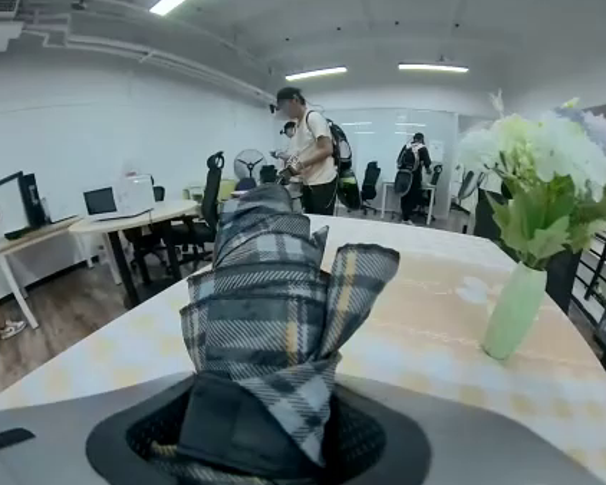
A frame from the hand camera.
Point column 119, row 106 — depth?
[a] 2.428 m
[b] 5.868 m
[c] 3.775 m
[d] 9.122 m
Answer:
a
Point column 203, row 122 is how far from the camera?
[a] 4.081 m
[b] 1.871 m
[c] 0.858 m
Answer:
a
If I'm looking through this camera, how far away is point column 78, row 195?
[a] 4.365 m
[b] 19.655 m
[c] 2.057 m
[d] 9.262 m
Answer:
c
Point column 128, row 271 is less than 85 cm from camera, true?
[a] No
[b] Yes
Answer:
a
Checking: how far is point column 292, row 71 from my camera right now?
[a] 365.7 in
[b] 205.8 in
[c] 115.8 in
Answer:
b
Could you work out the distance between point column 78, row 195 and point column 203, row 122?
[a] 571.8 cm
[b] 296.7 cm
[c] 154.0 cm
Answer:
b
